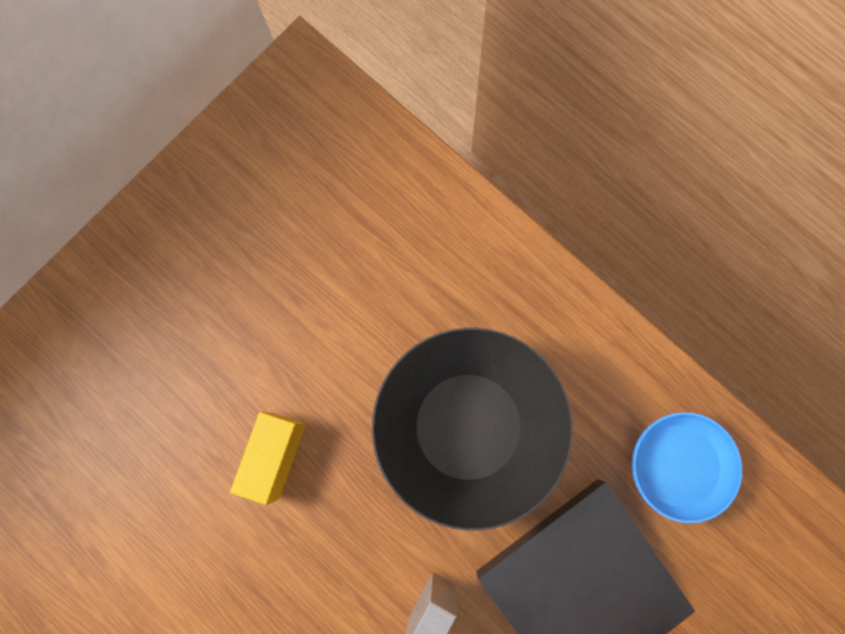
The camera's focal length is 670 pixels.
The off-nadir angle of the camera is 9 degrees.
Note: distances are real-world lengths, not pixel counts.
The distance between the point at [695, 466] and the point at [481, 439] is 0.193 meters.
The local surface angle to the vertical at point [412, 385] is 26 degrees.
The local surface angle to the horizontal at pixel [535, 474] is 68 degrees.
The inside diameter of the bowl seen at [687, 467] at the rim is 0.090 meters.
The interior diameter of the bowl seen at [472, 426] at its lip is 0.157 meters.
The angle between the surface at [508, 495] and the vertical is 23 degrees.
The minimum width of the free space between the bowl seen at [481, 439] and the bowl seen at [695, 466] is 0.076 meters.
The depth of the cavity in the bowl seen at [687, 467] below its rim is 0.020 meters.
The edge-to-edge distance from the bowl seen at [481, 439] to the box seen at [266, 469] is 0.074 meters.
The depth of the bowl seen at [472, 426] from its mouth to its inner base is 0.081 meters.
